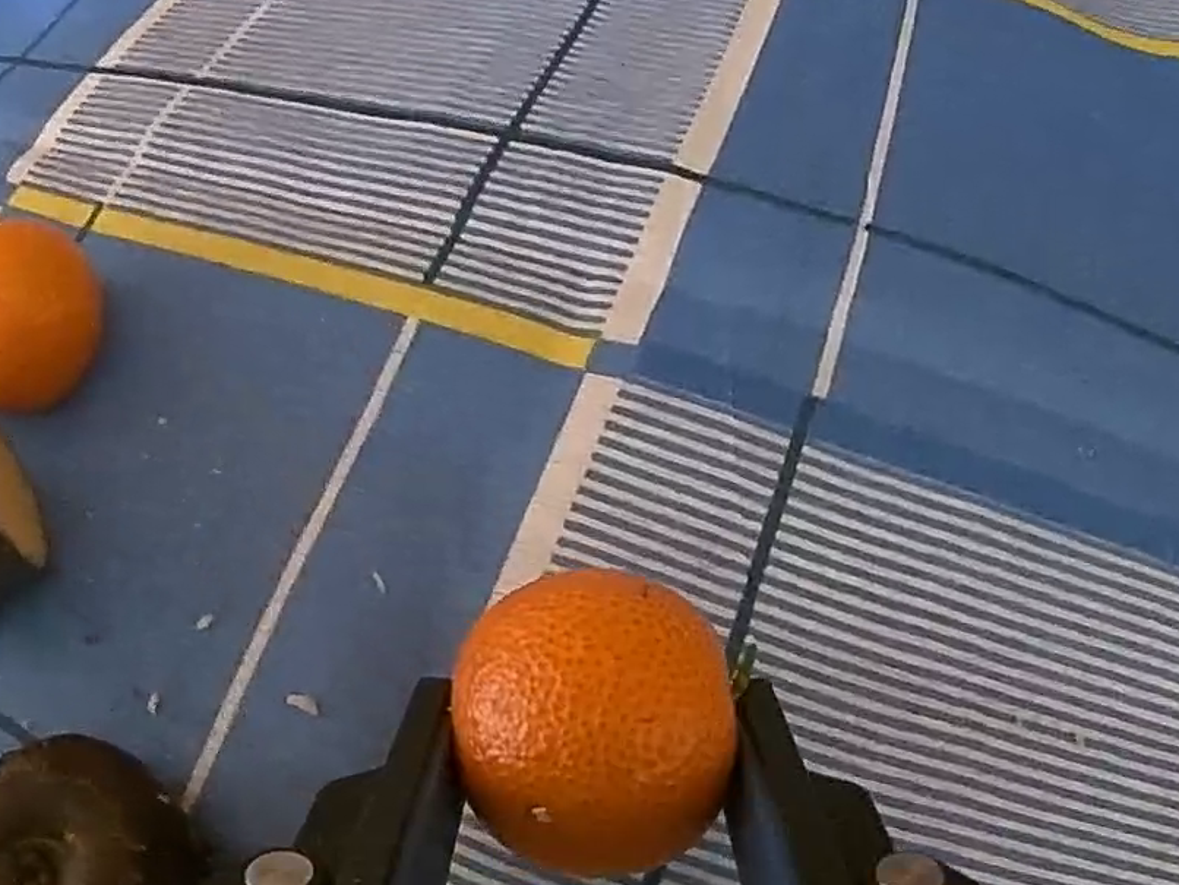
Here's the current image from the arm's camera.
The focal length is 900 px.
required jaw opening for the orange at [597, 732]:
3 centimeters
